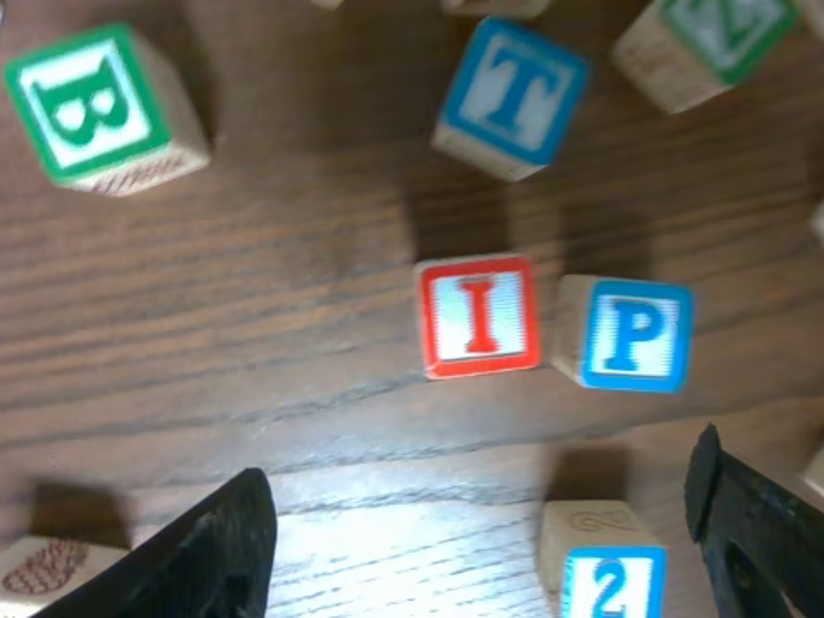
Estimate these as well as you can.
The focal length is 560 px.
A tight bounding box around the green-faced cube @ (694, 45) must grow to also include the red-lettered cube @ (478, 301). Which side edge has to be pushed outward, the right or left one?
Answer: Left
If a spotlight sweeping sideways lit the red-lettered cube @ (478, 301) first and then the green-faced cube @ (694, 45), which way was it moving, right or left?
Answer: Right
